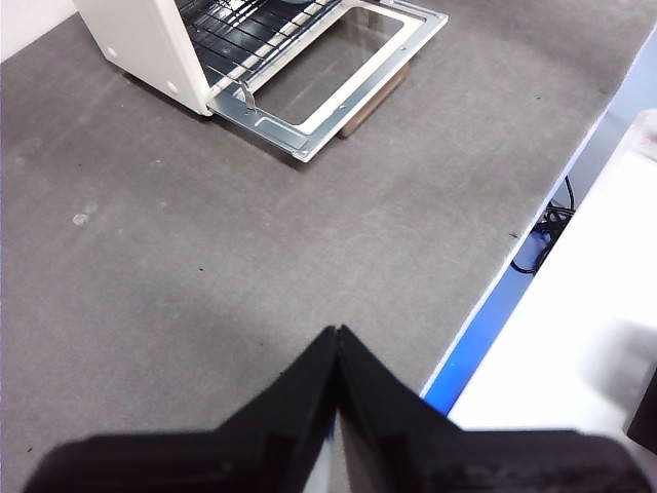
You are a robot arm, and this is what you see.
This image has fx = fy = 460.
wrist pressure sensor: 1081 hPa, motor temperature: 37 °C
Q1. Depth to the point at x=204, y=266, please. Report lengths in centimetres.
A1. 49.5 centimeters from the camera.

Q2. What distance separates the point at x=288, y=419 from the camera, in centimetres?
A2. The point at x=288, y=419 sits about 8.2 centimeters away.

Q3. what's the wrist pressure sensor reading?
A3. 1081 hPa

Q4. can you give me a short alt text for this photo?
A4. a robot gripper's view of a grey surface with a small white appliance standing open at the top.

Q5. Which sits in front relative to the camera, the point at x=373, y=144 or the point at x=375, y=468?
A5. Pretty sure it's the point at x=375, y=468.

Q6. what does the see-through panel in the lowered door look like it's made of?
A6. it looks like glass.

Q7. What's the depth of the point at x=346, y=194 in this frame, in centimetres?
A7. The depth is 52.5 centimeters.

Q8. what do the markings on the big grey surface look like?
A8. it's mottled, with small dark specks and a few pale spots.

